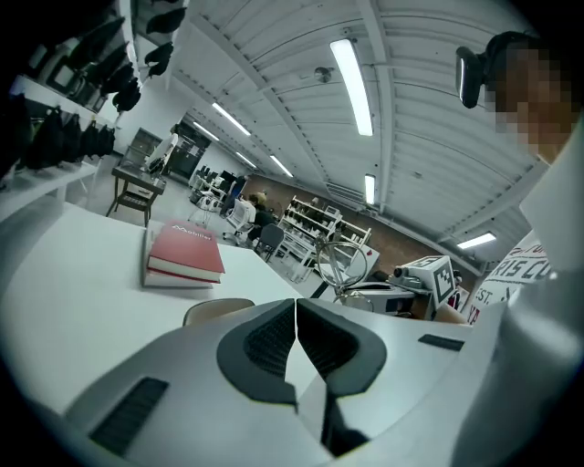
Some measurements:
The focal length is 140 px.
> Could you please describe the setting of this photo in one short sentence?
It is a large indoor workshop or lab with a white ceiling and long strip lights.
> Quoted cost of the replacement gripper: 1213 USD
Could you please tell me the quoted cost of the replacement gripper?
1213 USD
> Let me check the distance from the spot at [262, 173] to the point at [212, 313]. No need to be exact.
5.5 m
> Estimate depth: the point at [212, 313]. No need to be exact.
0.2 m
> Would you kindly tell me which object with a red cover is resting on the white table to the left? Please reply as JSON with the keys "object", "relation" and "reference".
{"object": "red book", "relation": "on", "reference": "white table"}
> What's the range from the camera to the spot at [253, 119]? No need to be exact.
3.0 m
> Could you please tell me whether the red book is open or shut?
Shut
